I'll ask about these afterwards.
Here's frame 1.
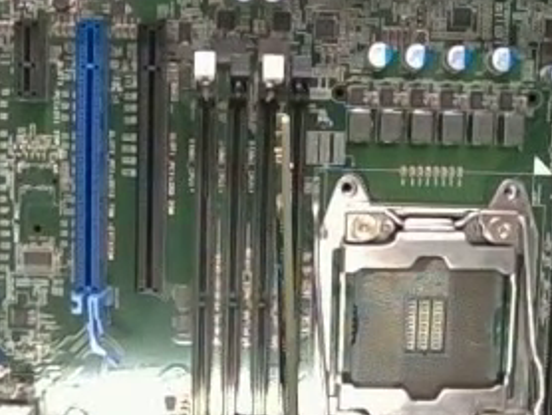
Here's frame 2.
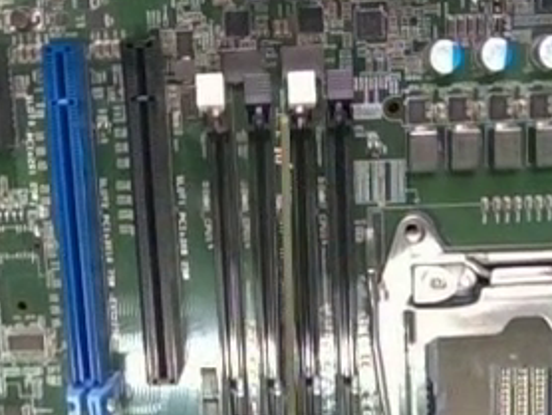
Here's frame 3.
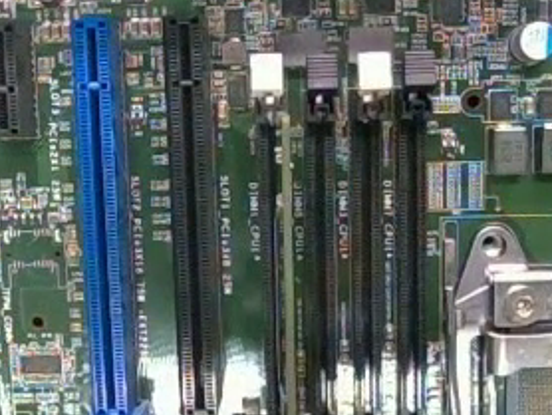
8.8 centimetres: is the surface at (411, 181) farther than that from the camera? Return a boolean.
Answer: True
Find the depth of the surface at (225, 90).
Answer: Approximately 17.8 centimetres.
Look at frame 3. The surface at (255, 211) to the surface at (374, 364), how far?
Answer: Approximately 4.5 centimetres.
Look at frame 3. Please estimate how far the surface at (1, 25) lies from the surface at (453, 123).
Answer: Approximately 10.5 centimetres.
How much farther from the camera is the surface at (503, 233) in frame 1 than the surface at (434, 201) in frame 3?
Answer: 9.1 centimetres.
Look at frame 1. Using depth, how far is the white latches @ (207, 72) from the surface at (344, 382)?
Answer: Approximately 11.7 centimetres.
